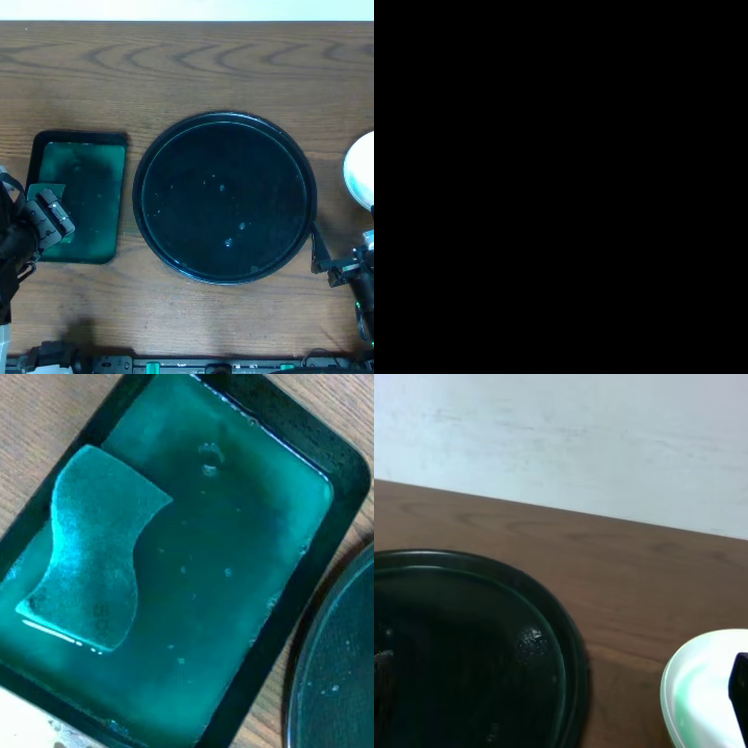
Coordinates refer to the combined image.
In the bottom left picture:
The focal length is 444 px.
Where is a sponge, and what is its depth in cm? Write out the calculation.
Pixel: (93, 548)
Endpoints: (66, 640), (122, 462)
Apparent size = √((122 - 66)² + (640 - 462)²) = 187 px
Real size ≈ 11.7 cm
Depth = focal length × real size / apparent size = 444 × 11.7 / 187 = 27.8 cm
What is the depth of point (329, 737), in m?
0.34
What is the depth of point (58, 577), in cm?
26.9
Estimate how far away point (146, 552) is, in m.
0.32
